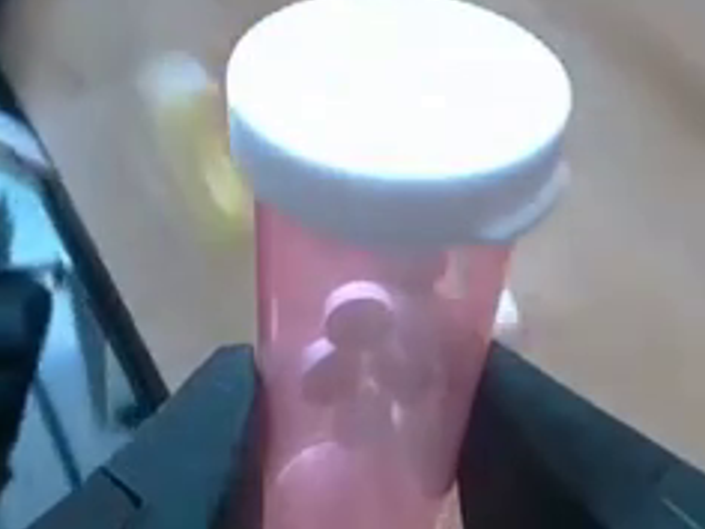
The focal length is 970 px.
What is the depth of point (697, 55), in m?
0.22
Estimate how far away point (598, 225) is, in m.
0.24
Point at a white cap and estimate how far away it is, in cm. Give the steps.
Location: (395, 103)
Edge pixels: (231, 119), (569, 119)
Size in pixels = 569 - 231 = 338 px
Real size ≈ 2.7 cm
Depth = focal length · real size / size in pixels = 970 · 2.7 / 338 = 7.7 cm
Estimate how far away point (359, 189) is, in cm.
7.2
